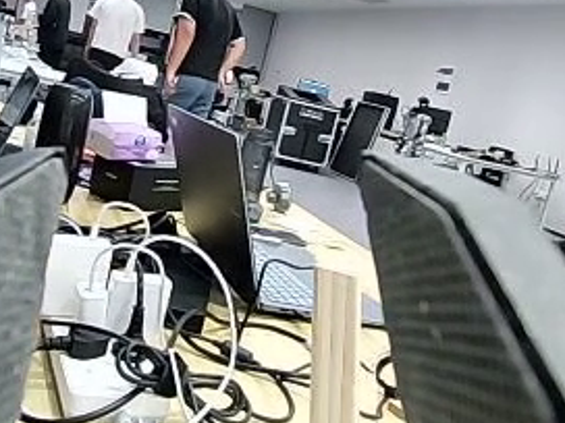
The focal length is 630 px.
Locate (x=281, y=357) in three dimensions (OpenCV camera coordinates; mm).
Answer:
(-3, 164, 732)

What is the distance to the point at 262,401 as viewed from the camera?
62.3 centimetres

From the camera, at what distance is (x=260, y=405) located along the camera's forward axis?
61.8 cm

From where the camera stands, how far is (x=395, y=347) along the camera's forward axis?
0.089 m

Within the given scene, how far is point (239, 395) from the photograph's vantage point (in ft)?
1.900

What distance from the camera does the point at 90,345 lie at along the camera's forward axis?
0.545 metres

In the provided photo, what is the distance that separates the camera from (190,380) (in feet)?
1.790

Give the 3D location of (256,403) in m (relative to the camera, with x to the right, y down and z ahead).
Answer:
(-0.026, 0.180, 0.615)

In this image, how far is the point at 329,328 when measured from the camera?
258mm

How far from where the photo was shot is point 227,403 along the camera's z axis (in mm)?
567

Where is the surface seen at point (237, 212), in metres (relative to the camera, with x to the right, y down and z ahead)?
(-0.060, 0.000, 0.834)

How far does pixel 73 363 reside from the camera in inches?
21.00
